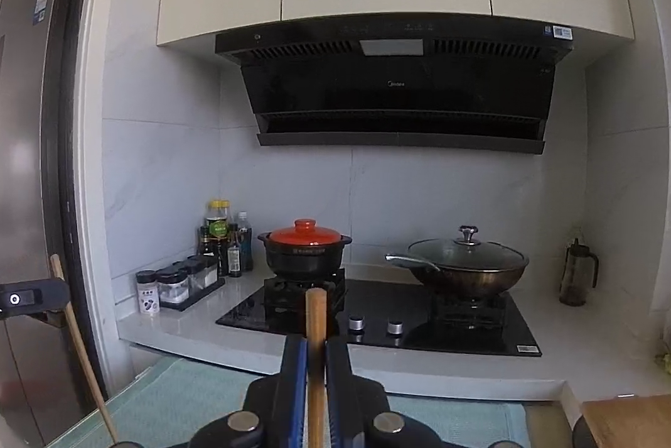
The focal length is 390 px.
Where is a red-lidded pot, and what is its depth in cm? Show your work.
Location: (304, 251)
Endpoints: (267, 262), (350, 236)
Apparent span = sqrt((350 - 267)^2 + (262 - 236)^2) = 87 px
Actual span: about 22.9 cm
Depth = focal length * actual span / apparent span = 390 * 22.9 / 87 = 102.7 cm
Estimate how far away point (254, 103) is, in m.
1.112
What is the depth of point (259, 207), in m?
1.341
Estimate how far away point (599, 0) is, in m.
0.586
